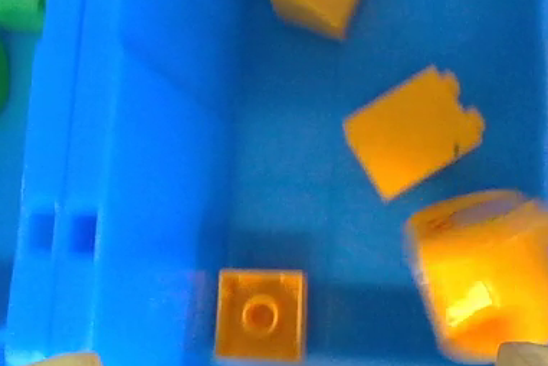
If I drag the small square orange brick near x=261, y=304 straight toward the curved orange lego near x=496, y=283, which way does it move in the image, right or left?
right
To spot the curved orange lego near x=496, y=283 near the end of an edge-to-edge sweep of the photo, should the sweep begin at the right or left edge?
left
